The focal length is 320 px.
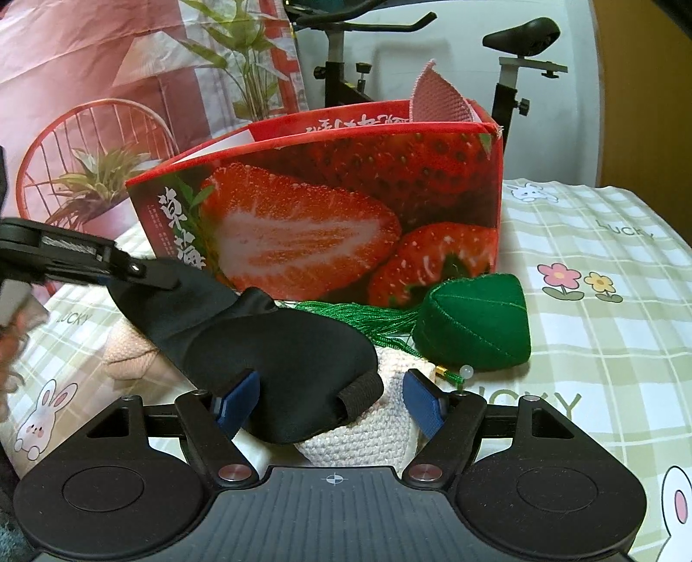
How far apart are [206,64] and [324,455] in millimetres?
904

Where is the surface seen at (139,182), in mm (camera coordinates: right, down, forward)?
(-171, -107, 235)

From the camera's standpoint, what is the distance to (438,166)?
0.153 meters

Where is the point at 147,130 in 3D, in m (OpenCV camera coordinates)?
(-0.423, -0.394, 0.574)

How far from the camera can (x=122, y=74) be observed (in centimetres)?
46.1

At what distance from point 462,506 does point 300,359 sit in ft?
0.343

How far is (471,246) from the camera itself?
0.176 m

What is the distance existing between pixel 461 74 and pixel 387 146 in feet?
3.823

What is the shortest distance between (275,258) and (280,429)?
0.140 metres

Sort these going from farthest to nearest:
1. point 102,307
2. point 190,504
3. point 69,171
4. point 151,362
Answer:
point 69,171 > point 102,307 > point 151,362 > point 190,504

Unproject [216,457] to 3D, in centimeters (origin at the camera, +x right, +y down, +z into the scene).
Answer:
(-2.5, 3.3, 6.1)

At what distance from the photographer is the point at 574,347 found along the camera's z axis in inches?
6.40

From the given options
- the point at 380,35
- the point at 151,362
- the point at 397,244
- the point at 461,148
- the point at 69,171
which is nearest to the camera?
the point at 461,148

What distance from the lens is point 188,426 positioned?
0.073 metres

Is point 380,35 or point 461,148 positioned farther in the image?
point 380,35

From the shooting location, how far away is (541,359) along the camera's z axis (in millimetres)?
164

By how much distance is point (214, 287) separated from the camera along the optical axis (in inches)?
8.17

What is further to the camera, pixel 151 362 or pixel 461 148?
pixel 151 362

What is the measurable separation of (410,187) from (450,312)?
0.072 m

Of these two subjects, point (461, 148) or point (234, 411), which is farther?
point (461, 148)

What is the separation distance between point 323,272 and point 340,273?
0.013m

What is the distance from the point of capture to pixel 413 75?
39.69 inches

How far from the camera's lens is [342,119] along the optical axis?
354mm
